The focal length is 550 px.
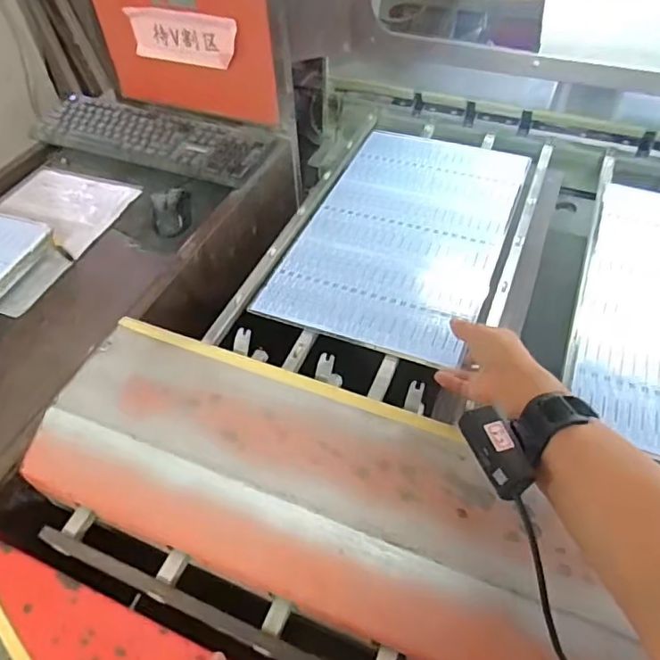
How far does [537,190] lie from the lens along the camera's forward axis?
2.802 feet

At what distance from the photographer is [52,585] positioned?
495 millimetres

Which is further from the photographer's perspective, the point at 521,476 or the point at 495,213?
the point at 495,213

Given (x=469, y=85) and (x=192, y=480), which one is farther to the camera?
(x=469, y=85)

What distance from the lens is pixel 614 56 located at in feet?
2.471

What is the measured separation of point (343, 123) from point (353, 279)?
50.1 cm

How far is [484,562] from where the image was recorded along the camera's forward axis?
0.448 meters

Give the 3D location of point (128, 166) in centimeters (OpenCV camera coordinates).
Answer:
(-33.7, -27.4, 92.0)

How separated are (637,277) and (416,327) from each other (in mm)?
306

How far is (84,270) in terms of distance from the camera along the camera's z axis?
791mm

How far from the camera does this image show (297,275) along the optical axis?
29.44 inches

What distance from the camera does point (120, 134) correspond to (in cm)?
94.7

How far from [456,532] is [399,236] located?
17.76 inches

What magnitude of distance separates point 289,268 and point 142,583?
0.425m

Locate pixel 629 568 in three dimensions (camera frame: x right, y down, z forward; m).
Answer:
(0.184, 0.147, 0.338)

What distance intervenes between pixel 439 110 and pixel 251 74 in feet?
1.151

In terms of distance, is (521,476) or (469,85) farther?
(469,85)

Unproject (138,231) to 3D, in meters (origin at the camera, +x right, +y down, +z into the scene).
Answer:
(-0.291, -0.150, 0.834)

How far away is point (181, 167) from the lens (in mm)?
889

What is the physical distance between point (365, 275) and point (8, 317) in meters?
0.478

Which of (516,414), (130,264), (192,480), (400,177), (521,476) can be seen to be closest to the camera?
(521,476)

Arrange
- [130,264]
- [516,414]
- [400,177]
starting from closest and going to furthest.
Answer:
[516,414] < [130,264] < [400,177]

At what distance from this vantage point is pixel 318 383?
0.579 metres
